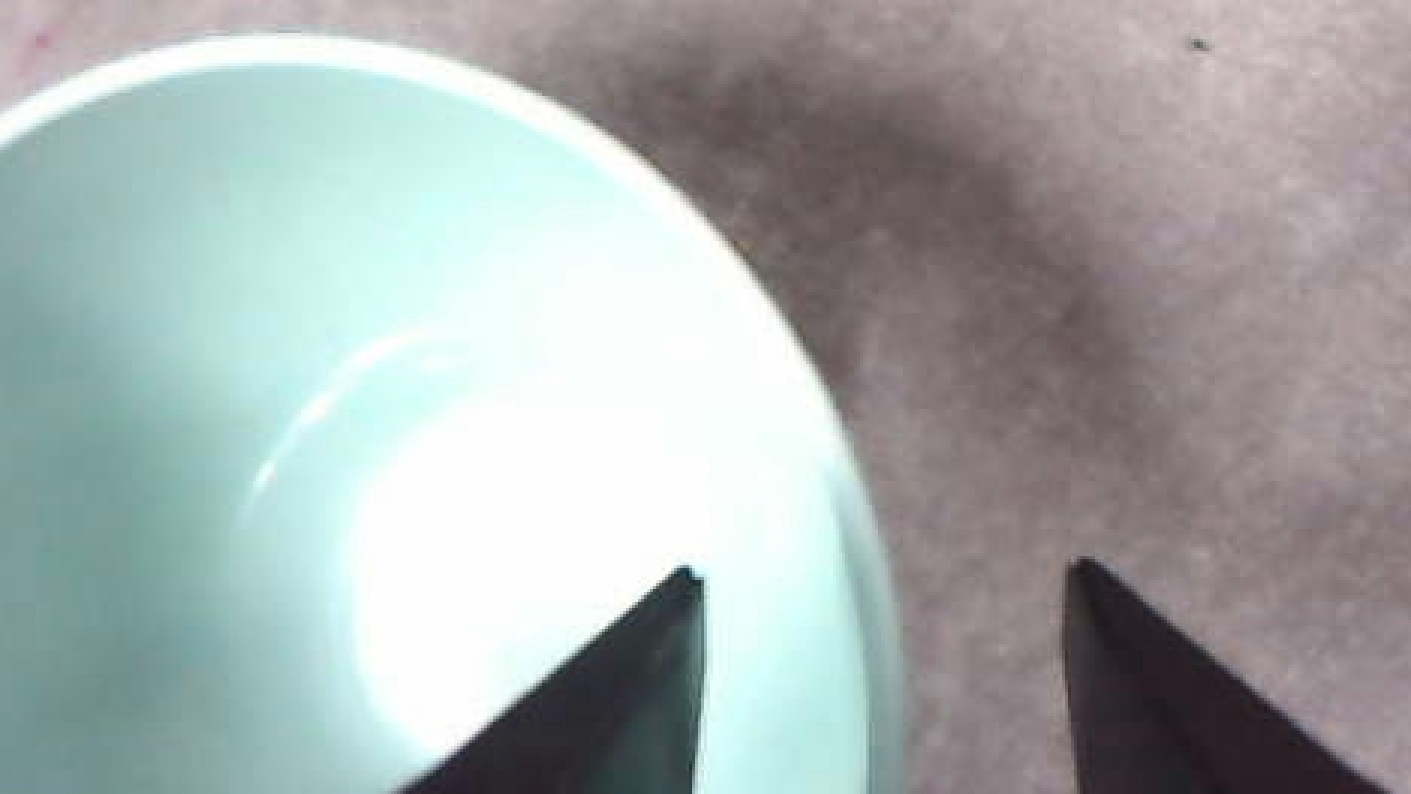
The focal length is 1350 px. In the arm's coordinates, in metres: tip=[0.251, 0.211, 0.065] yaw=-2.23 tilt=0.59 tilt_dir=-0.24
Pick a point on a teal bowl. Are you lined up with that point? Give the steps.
Teal bowl: at (329, 377)
Where the gripper would land: (888, 610)
Error right in the image ≈ -0.077 m
Error up in the image ≈ 0.025 m
Image right, in the arm's axes = (cos(yaw), sin(yaw)) = (cos(-2.23), sin(-2.23)) = (-0.612, -0.790)
Image up, in the arm's axes = (-sin(yaw), cos(yaw)) = (0.790, -0.612)
Move = error right × image right + error up × image up = -0.077 × (-0.612, -0.790) + 0.025 × (0.790, -0.612) = (0.067, 0.046) m
Goal = tip + move = (0.251, 0.211) + (0.067, 0.046) = (0.318, 0.257) m
Distance to move = √(0.067² + 0.046²) = 0.081 m
Lined up (within 0.02 m)? 0.081 ≥ 0.02, so no
